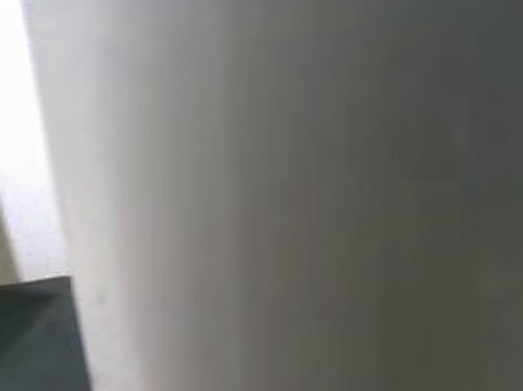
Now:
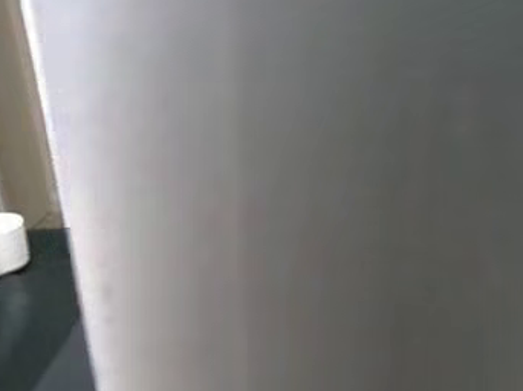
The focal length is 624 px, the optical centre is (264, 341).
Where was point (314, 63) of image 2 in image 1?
out of view
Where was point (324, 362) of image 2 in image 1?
out of view
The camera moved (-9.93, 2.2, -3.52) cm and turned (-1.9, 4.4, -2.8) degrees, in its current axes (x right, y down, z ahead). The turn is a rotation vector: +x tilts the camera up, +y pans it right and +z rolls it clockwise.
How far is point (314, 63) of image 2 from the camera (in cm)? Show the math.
Same point in image 1: out of view, so can't triangulate
Depth ≈ 4.1 cm
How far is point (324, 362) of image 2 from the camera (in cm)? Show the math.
Same point in image 1: out of view, so can't triangulate
Depth ≈ 4.8 cm
